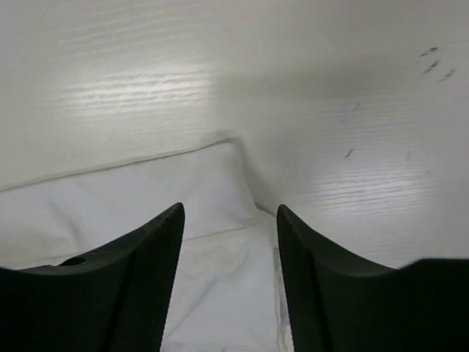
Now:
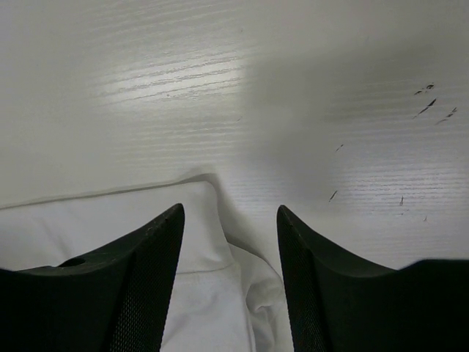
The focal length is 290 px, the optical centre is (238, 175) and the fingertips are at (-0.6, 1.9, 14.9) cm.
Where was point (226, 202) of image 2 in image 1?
[251, 162]
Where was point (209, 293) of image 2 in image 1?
[243, 250]
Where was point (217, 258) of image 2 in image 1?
[247, 215]
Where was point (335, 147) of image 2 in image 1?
[352, 106]
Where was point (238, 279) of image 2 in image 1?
[268, 232]
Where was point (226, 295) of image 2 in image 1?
[258, 249]
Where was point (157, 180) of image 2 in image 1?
[181, 148]
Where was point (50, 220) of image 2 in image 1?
[59, 197]
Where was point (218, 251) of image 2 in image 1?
[247, 209]
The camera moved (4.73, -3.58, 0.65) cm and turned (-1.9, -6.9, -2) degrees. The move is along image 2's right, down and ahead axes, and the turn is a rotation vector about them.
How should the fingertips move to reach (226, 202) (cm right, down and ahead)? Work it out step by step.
Same point in image 1: (251, 162)
Lens distortion: small
With the camera's turn undone = (251, 162) rotated by (1.9, 6.9, 2) degrees = (287, 153)
Disparity in x = 287 − 226 = 61 px
Pixels from centre = 287 − 238 = 49 px
Depth = (focal length × move right − pixels from centre × move ahead) / disparity = (290 × 4.73 − 49 × 0.65) / 61 = (1371.7 − 31.85) / 61 = 1339.85 / 61 = 22.0 cm
Right of the camera = (x − centre x) × depth / focal length = (226 − 238) × 22.0 / 290 = -0.9 cm
Down from the camera = (y − centre y) × depth / focal length = (202 − 175) × 22.0 / 290 = 2.0 cm
Offset = (right, down, depth) − fingertips = (-0.9, 2.0, 22.0) − (-0.6, 1.9, 14.9) = (-0.3, 0.1, 7.1) cm
Between the fingers? no
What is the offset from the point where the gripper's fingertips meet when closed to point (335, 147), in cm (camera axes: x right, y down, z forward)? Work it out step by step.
Same point in image 1: (352, 106)
Lens distortion: small
With the camera's turn undone = (352, 106) rotated by (1.9, 6.9, 2) degrees = (398, 96)
Disparity in x = 398 − 335 = 63 px
Pixels from centre = 398 − 238 = 160 px
Depth = (focal length × move right − pixels from centre × move ahead) / disparity = (290 × 4.73 − 160 × 0.65) / 63 = (1371.7 − 104) / 63 = 1267.7 / 63 = 20.1 cm
Right of the camera = (x − centre x) × depth / focal length = (335 − 238) × 20.1 / 290 = 6.7 cm
Down from the camera = (y − centre y) × depth / focal length = (147 − 175) × 20.1 / 290 = -1.9 cm
Offset = (right, down, depth) − fingertips = (6.7, -1.9, 20.1) − (-0.6, 1.9, 14.9) = (7.3, -3.8, 5.2) cm
Between the fingers? no
